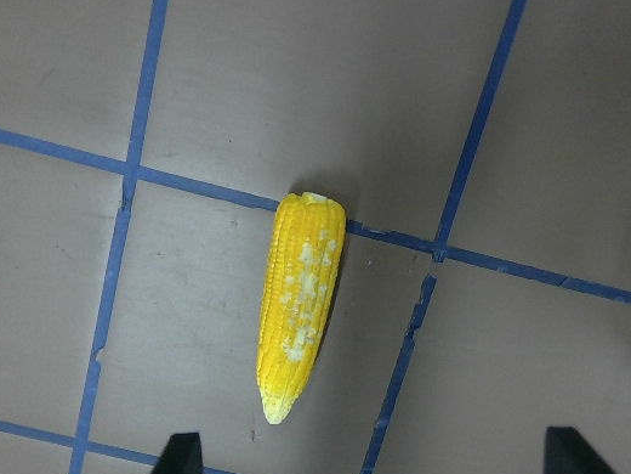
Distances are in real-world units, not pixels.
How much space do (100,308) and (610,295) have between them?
1.318 ft

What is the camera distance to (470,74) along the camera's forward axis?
0.400 m

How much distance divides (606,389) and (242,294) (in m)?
0.309

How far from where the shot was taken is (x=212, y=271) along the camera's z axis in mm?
437

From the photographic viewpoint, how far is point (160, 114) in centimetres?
40.7

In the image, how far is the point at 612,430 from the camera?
1.539 ft

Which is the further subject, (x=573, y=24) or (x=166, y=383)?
(x=166, y=383)

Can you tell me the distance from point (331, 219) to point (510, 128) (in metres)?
0.149

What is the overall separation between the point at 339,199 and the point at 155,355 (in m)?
0.193

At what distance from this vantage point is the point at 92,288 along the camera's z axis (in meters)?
0.439

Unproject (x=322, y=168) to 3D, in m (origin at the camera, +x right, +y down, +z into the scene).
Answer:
(0.005, -0.051, 0.417)

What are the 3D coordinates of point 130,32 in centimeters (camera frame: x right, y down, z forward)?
(-12.8, -14.2, 39.3)

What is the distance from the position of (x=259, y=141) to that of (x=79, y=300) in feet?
0.617

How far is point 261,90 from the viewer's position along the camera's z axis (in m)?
0.403

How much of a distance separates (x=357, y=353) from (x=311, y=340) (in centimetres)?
6.1

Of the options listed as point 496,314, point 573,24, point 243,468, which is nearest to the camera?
point 573,24

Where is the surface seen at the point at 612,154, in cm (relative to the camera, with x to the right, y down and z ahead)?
(22.0, -6.1, 41.4)

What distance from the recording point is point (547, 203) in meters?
0.422

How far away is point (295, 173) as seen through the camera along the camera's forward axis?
0.418 metres

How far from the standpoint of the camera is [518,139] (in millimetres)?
411

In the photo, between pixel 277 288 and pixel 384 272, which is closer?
pixel 277 288

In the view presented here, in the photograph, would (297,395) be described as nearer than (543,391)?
Yes

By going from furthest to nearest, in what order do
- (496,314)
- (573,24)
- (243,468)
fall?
(243,468), (496,314), (573,24)
